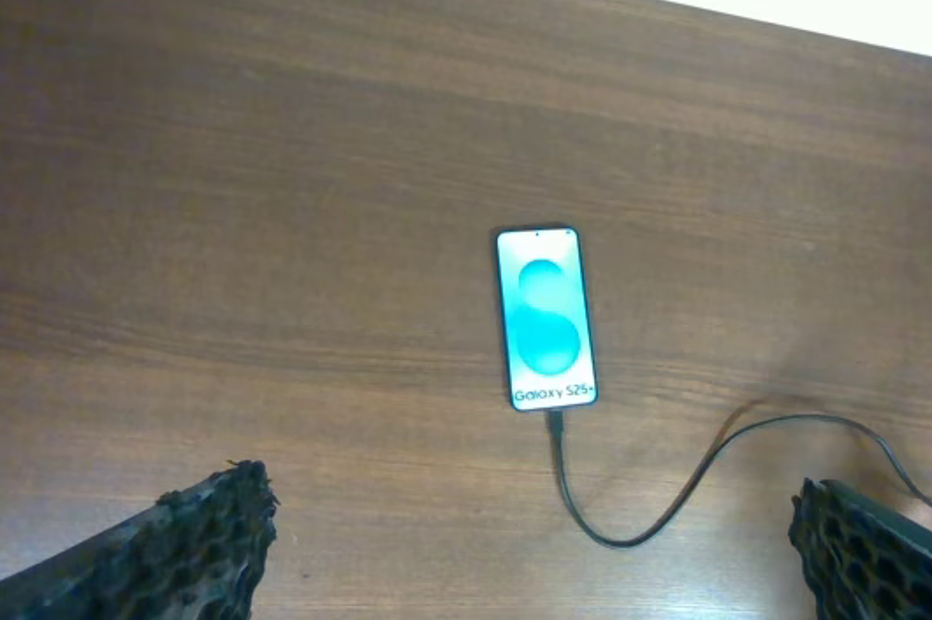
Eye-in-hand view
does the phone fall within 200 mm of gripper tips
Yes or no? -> no
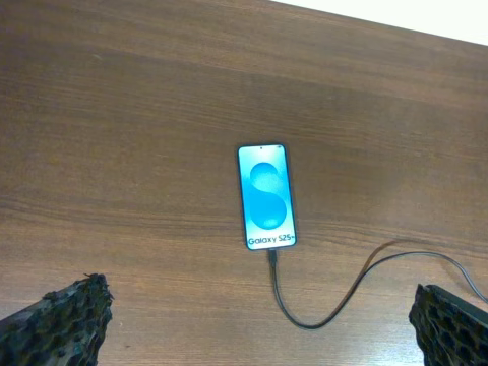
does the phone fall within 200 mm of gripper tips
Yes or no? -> no
